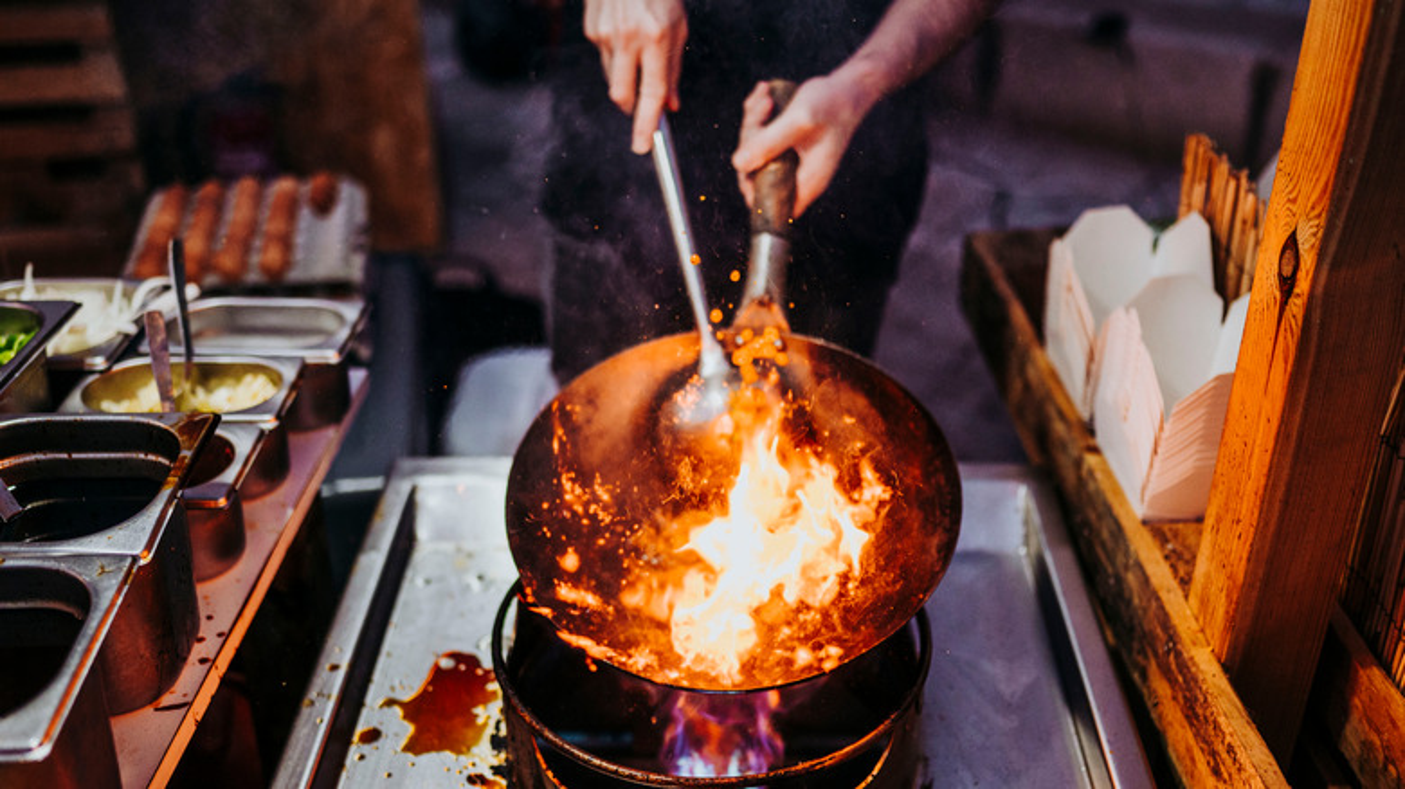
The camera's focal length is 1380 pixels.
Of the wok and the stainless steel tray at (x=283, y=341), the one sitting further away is the stainless steel tray.
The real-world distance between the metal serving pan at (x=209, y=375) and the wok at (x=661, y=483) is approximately 39.8 centimeters.
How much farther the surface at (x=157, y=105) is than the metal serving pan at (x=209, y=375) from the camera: 71.5 centimeters.
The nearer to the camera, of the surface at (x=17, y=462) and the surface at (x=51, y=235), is the surface at (x=17, y=462).
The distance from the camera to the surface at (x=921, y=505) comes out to 91.0 centimeters.
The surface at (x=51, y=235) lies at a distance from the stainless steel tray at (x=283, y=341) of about 71.8 centimeters.
